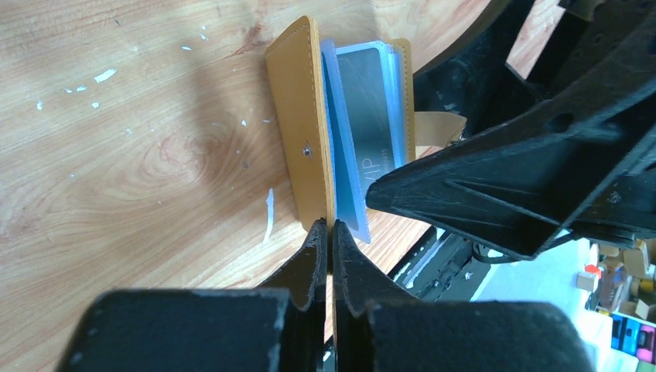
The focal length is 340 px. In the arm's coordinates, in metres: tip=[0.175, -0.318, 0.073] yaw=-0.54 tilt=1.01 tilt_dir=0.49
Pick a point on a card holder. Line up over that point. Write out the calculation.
Card holder: pixel (349, 119)
Where the gripper would land: (262, 211)
Error right in the image ≈ 0.032 m
Error up in the image ≈ 0.053 m
Image right, in the arm's axes = (cos(yaw), sin(yaw)) = (cos(-0.54), sin(-0.54)) = (0.858, -0.514)
Image up, in the arm's axes = (-sin(yaw), cos(yaw)) = (0.514, 0.858)
Move = error right · image right + error up · image up = 0.032 · (0.858, -0.514) + 0.053 · (0.514, 0.858) = (0.055, 0.029) m
Goal = tip + move = (0.175, -0.318) + (0.055, 0.029) = (0.230, -0.289) m
Length of the move = √(0.055² + 0.029²) = 0.062 m
Already lined up (within 0.02 m)? 0.062 ≥ 0.02, so no
